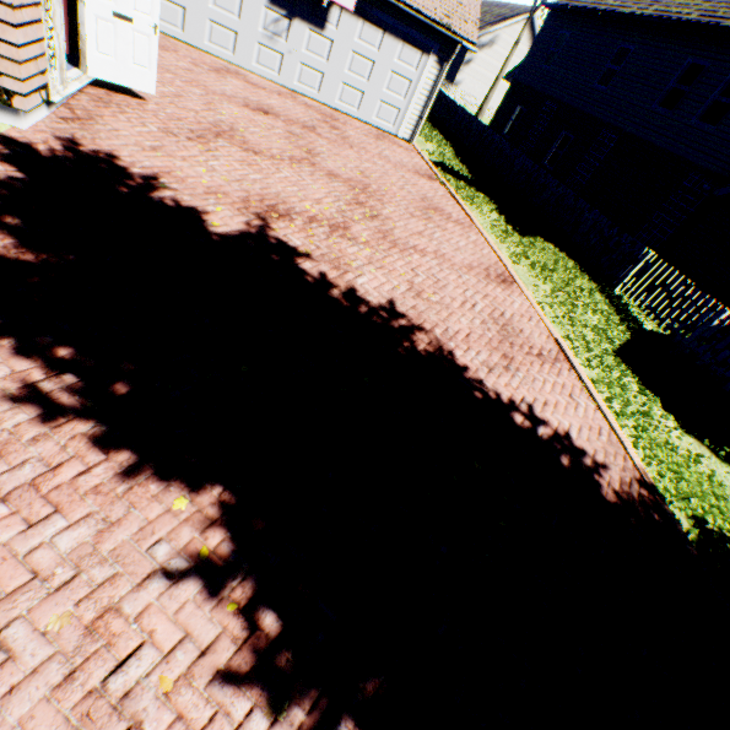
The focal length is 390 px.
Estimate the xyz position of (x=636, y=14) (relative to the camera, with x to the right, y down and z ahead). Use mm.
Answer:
(11040, -14291, 15867)

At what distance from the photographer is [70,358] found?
3718mm

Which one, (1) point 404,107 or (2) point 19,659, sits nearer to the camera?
(2) point 19,659

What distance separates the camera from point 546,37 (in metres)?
21.0

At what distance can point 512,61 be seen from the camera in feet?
146

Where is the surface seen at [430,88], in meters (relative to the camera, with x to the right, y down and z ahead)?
(2.35, -9.94, 14.02)

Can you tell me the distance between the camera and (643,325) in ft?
35.4

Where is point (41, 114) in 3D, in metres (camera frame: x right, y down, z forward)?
(-4.90, -3.80, 5.90)

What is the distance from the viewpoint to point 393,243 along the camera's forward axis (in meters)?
8.06

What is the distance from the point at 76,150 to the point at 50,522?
5.57 meters

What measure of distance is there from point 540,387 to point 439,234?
4.60m

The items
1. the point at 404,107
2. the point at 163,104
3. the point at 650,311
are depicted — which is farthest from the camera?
the point at 404,107

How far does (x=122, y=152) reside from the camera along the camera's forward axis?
624cm

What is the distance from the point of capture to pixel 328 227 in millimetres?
7368

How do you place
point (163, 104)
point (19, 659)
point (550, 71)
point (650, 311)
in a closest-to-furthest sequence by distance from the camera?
point (19, 659) → point (163, 104) → point (650, 311) → point (550, 71)

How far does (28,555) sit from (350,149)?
11.7 metres

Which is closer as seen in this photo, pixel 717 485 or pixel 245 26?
pixel 717 485

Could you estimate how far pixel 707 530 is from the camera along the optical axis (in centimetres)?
617

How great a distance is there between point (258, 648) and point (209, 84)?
12609 millimetres

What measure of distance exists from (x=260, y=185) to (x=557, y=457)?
694 cm

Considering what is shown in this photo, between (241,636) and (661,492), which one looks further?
(661,492)

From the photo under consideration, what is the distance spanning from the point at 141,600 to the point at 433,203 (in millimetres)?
10882

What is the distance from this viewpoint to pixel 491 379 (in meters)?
6.31
